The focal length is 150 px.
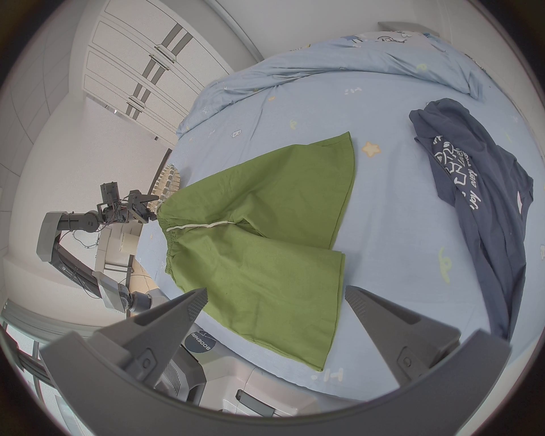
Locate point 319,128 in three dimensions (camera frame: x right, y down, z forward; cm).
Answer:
(11.3, -21.4, 30.9)

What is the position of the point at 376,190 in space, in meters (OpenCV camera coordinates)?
(0.174, -0.046, 0.211)

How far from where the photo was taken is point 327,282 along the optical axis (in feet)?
0.536

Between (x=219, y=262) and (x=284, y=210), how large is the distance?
0.619 feet

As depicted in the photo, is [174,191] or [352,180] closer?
[352,180]

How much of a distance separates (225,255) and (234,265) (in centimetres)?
3.3

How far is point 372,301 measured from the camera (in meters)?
0.062

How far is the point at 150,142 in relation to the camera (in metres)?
2.524

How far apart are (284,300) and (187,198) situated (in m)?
0.286

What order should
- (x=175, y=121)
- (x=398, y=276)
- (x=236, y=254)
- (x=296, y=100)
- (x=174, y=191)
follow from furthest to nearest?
(x=175, y=121) → (x=174, y=191) → (x=296, y=100) → (x=236, y=254) → (x=398, y=276)

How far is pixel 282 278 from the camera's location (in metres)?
0.199

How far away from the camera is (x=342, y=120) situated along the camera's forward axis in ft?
0.932

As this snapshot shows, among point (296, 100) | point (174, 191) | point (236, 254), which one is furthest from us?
point (174, 191)

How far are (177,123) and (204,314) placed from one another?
1.988 meters

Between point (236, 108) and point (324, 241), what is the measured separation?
2.341 feet

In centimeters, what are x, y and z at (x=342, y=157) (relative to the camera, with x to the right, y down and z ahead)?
(13.0, -11.3, 24.5)

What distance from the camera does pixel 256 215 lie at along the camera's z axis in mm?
271

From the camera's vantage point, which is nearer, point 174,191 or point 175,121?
point 174,191

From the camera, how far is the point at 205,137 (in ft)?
2.121

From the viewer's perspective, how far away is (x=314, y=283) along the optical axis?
17.4 centimetres

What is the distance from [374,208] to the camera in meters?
0.205

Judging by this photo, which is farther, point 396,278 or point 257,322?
point 257,322

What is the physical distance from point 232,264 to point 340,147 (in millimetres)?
300
